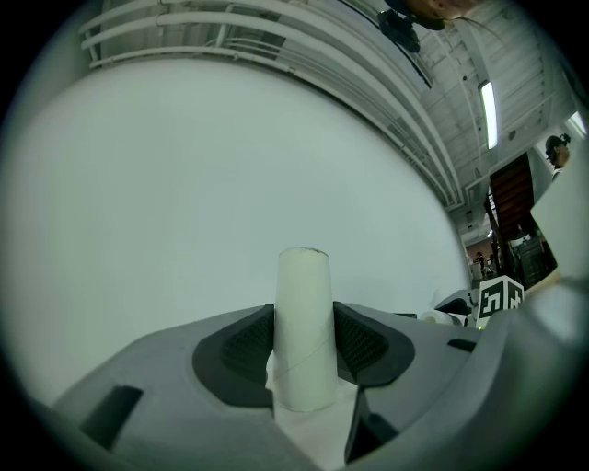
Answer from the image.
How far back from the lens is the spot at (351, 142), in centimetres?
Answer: Around 63.8 cm.
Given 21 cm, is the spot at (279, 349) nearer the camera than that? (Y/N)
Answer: Y.
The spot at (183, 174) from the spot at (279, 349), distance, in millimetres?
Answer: Around 320 mm.
